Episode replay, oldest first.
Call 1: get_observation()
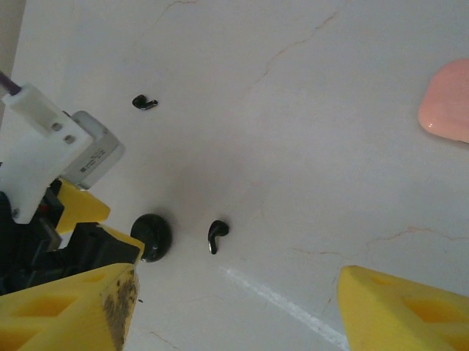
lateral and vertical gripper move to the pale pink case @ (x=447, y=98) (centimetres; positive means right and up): 11.9, 3.9
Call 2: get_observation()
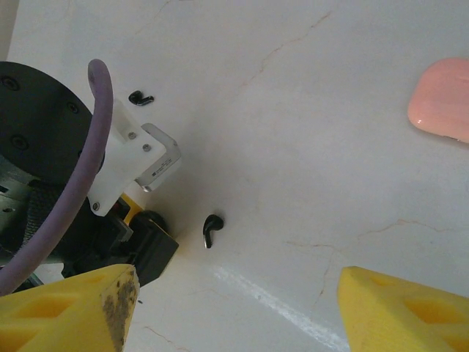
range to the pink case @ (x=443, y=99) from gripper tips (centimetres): 16.2
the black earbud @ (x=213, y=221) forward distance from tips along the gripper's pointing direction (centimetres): 14.3
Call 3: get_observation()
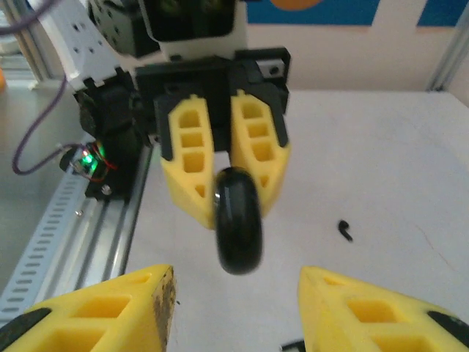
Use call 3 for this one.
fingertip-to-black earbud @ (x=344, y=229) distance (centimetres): 35.4
